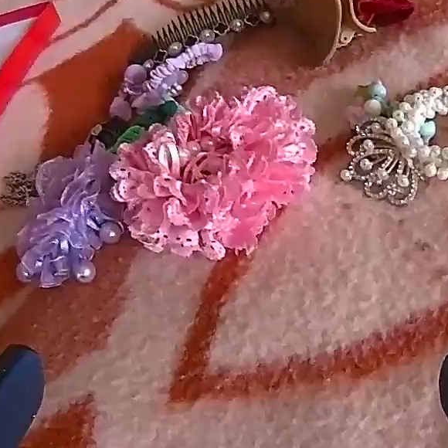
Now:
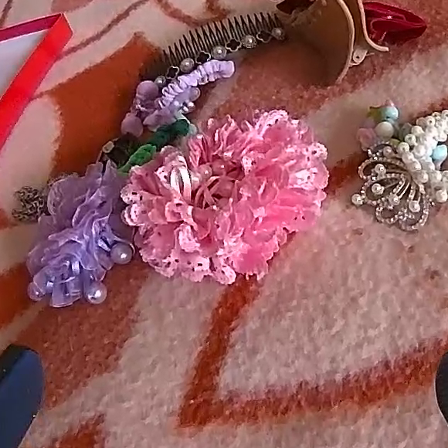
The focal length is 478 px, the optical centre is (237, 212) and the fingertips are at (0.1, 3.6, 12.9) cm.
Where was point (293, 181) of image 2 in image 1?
[282, 154]
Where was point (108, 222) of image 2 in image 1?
[97, 200]
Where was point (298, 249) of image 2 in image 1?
[288, 224]
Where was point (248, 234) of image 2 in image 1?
[237, 207]
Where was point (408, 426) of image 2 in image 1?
[401, 399]
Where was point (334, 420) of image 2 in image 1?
[326, 393]
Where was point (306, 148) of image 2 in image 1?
[294, 124]
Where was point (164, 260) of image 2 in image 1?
[153, 236]
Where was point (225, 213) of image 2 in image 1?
[214, 187]
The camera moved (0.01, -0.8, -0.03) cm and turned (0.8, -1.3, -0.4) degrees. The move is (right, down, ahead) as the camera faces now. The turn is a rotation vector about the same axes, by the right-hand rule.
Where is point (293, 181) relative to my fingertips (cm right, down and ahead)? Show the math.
Match in image 1: (282, 154)
Lens distortion: small
With the camera's turn undone = (282, 154) rotated by (-0.8, 1.3, 0.4) degrees = (293, 161)
Shift in y = 161 - 181 = -20 px
Pixels from centre = 161 - 212 = -51 px
Depth = (focal length * move down - pixels from centre * move ahead) / shift = (478 * (-0.8) - (-51) * (-0.03)) / (-20) = (-382.4 - 1.53) / (-20) = -383.93 / (-20) = 19.2 cm
Right of the camera = (x - centre x) * depth / focal length = (293 - 237) * 19.2 / 478 = 2.2 cm
Down from the camera = (y - centre y) * depth / focal length = (181 - 212) * 19.2 / 478 = -1.2 cm
From the fingertips = (right, down, depth) - fingertips = (2.2, -1.2, 19.2) - (0.1, 3.6, 12.9) = (2.1, -4.8, 6.3) cm
If I closed now, would that point be between the fingertips? no
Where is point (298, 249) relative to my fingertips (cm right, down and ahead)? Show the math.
Match in image 1: (288, 224)
Lens distortion: small
With the camera's turn undone = (288, 224) rotated by (-0.8, 1.3, 0.4) degrees = (299, 231)
Shift in y = 231 - 249 = -18 px
Pixels from centre = 231 - 212 = 19 px
Depth = (focal length * move down - pixels from centre * move ahead) / shift = (478 * (-0.8) - 19 * (-0.03)) / (-18) = (-382.4 - (-0.57)) / (-18) = -381.83 / (-18) = 21.2 cm
Right of the camera = (x - centre x) * depth / focal length = (298 - 237) * 21.2 / 478 = 2.7 cm
Down from the camera = (y - centre y) * depth / focal length = (249 - 212) * 21.2 / 478 = 1.6 cm
From the fingertips = (right, down, depth) - fingertips = (2.7, 1.6, 21.2) - (0.1, 3.6, 12.9) = (2.6, -2.0, 8.3) cm
If I closed now, would that point be between the fingertips? no
